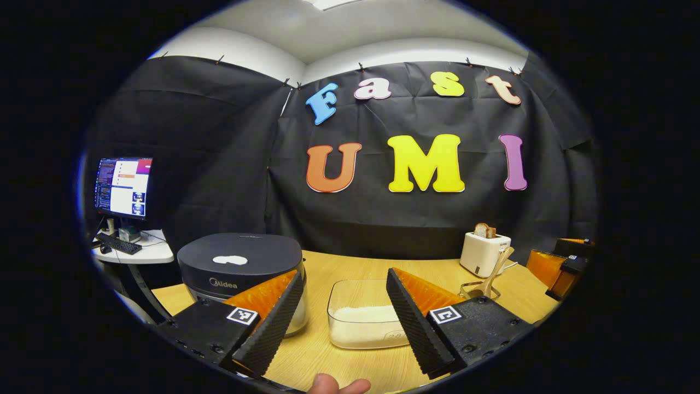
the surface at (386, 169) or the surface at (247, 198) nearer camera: The surface at (386, 169)
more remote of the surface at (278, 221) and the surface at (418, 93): The surface at (278, 221)
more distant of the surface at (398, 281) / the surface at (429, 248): The surface at (429, 248)
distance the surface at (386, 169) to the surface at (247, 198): 752 millimeters
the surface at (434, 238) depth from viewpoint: 634 millimeters
